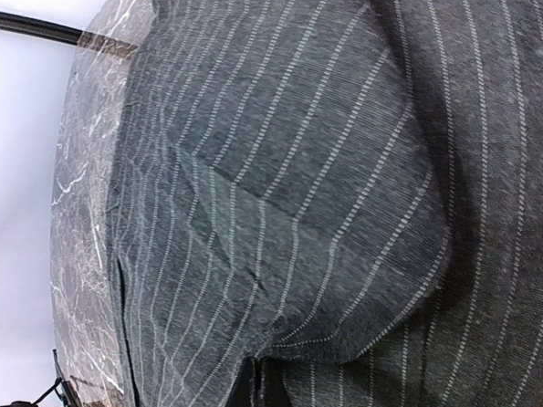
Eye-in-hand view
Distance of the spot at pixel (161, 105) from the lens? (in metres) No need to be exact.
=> 0.13 m.
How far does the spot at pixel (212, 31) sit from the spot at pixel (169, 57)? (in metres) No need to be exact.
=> 0.03 m.
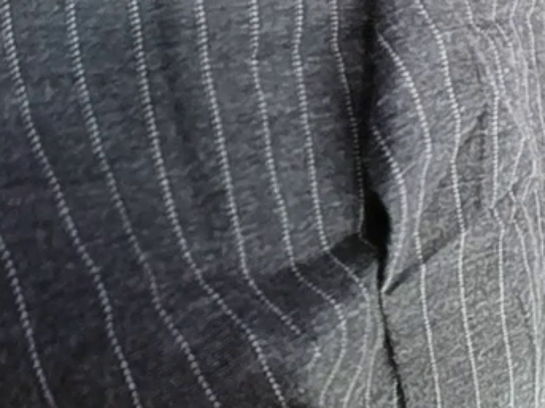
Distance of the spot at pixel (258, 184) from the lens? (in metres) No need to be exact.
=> 0.10 m.
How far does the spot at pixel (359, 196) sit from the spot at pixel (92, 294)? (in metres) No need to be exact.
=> 0.06 m.
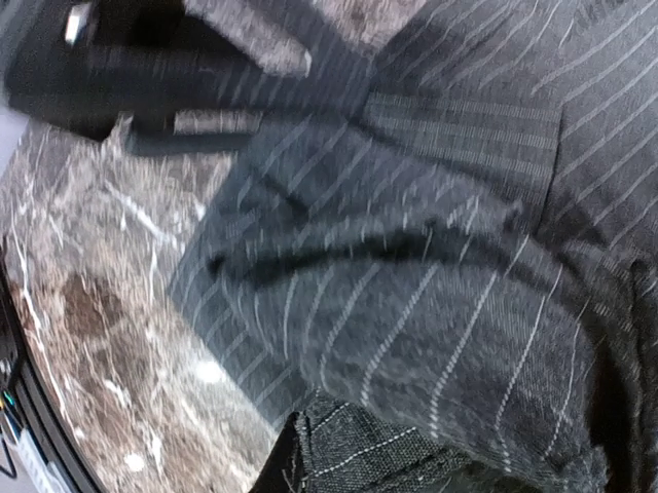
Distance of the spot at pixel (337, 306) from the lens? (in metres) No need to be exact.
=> 0.11 m.
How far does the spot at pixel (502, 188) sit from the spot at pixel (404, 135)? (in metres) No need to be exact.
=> 0.05 m.
